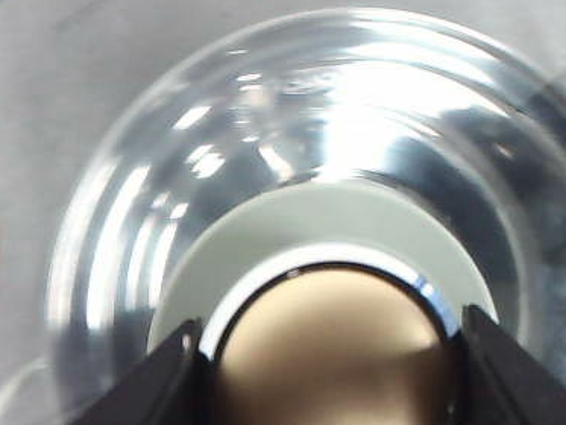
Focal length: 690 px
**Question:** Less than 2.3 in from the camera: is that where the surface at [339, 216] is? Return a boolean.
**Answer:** False

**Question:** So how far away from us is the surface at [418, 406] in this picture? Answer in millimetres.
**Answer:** 95 mm

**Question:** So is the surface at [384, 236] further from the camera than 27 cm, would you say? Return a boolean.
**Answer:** False

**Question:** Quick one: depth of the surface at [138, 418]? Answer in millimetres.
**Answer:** 70 mm

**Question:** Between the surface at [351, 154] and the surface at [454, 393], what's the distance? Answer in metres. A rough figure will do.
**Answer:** 0.07 m

